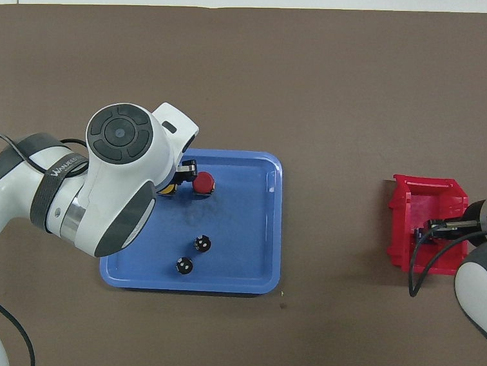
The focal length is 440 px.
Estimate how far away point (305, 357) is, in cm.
81.8
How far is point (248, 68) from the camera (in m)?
0.888
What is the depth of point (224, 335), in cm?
82.6
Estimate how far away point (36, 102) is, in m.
0.880
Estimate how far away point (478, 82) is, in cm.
88.3
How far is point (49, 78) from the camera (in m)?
0.884
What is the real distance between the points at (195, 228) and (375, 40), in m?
0.525
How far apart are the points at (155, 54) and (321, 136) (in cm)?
37.1
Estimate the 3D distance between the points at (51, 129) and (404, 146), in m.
0.700
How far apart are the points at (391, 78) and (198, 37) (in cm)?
39.6
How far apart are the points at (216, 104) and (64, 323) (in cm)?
51.2
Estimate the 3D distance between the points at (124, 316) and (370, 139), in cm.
59.1
